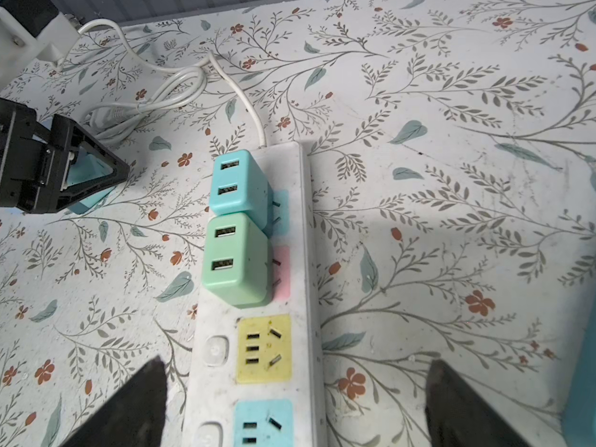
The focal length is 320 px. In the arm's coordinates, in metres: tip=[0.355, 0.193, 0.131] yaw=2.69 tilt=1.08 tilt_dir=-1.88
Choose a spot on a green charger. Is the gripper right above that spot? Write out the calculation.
Green charger: at (235, 262)
Spot straight below the gripper: (346, 400)
Gap right in the image: about -0.042 m
Gap up in the image: about 0.055 m
Image right, in the arm's axes = (cos(yaw), sin(yaw)) = (cos(2.69), sin(2.69)) = (-0.900, 0.436)
Image up, in the arm's axes = (-sin(yaw), cos(yaw)) = (-0.436, -0.900)
Move = gap right * image right + gap up * image up = -0.042 * (-0.900, 0.436) + 0.055 * (-0.436, -0.900) = (0.014, -0.068) m
Target = tip + move = (0.355, 0.193) + (0.014, -0.068) = (0.369, 0.125) m
Length of the move = sqrt(0.014^2 + (-0.068)^2) = 0.069 m
Lined up (within 0.02 m)? 0.069 >= 0.02, so no
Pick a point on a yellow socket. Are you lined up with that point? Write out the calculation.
Yellow socket: at (262, 349)
Spot straight below the gripper: (346, 400)
Gap right in the image: about -0.043 m
Gap up in the image: about 0.024 m
Image right, in the arm's axes = (cos(yaw), sin(yaw)) = (cos(2.69), sin(2.69)) = (-0.900, 0.436)
Image up, in the arm's axes = (-sin(yaw), cos(yaw)) = (-0.436, -0.900)
Move = gap right * image right + gap up * image up = -0.043 * (-0.900, 0.436) + 0.024 * (-0.436, -0.900) = (0.028, -0.040) m
Target = tip + move = (0.355, 0.193) + (0.028, -0.040) = (0.383, 0.153) m
Length of the move = sqrt(0.028^2 + (-0.040)^2) = 0.049 m
Lined up (within 0.02 m)? 0.049 >= 0.02, so no
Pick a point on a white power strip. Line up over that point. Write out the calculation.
White power strip: at (302, 262)
Spot straight below the gripper: (346, 400)
Gap right in the image: about -0.017 m
Gap up in the image: about 0.070 m
Image right, in the arm's axes = (cos(yaw), sin(yaw)) = (cos(2.69), sin(2.69)) = (-0.900, 0.436)
Image up, in the arm's axes = (-sin(yaw), cos(yaw)) = (-0.436, -0.900)
Move = gap right * image right + gap up * image up = -0.017 * (-0.900, 0.436) + 0.070 * (-0.436, -0.900) = (-0.015, -0.070) m
Target = tip + move = (0.355, 0.193) + (-0.015, -0.070) = (0.340, 0.123) m
Length of the move = sqrt((-0.015)^2 + (-0.070)^2) = 0.072 m
Already lined up (within 0.02 m)? 0.072 >= 0.02, so no
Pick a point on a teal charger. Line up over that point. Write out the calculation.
Teal charger: at (238, 185)
Spot straight below the gripper: (346, 400)
Gap right in the image: about -0.044 m
Gap up in the image: about 0.100 m
Image right, in the arm's axes = (cos(yaw), sin(yaw)) = (cos(2.69), sin(2.69)) = (-0.900, 0.436)
Image up, in the arm's axes = (-sin(yaw), cos(yaw)) = (-0.436, -0.900)
Move = gap right * image right + gap up * image up = -0.044 * (-0.900, 0.436) + 0.100 * (-0.436, -0.900) = (-0.004, -0.109) m
Target = tip + move = (0.355, 0.193) + (-0.004, -0.109) = (0.351, 0.084) m
Length of the move = sqrt((-0.004)^2 + (-0.109)^2) = 0.109 m
Already lined up (within 0.02 m)? 0.109 >= 0.02, so no
